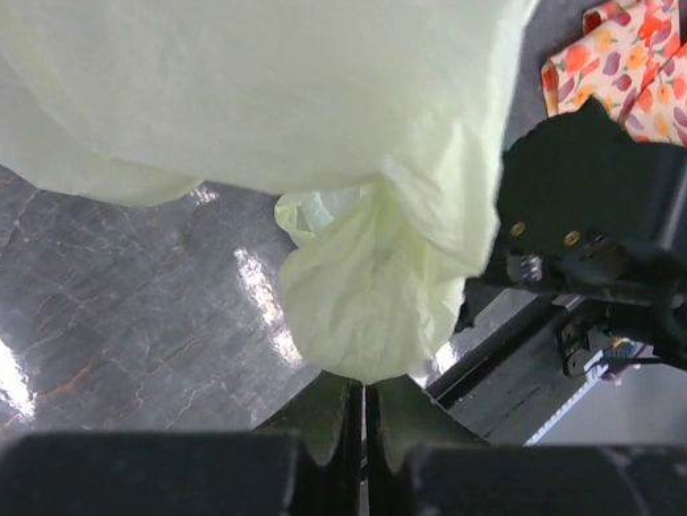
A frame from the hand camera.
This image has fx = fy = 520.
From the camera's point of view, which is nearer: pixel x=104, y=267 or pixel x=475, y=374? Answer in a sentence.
Pixel x=104, y=267 is closer to the camera.
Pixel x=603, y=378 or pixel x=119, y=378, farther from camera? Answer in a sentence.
Pixel x=603, y=378 is the more distant one.
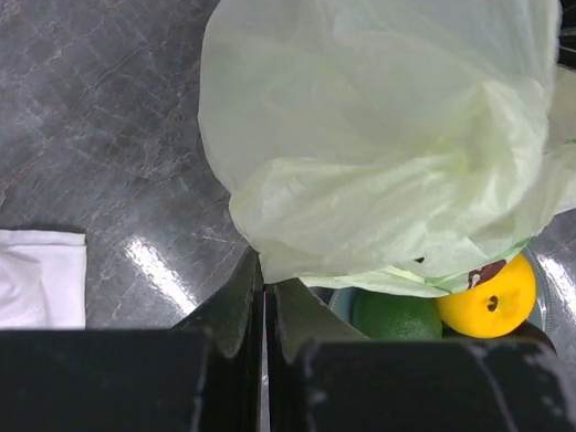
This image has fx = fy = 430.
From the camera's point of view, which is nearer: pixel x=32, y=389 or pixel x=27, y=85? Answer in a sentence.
Pixel x=32, y=389 is closer to the camera.
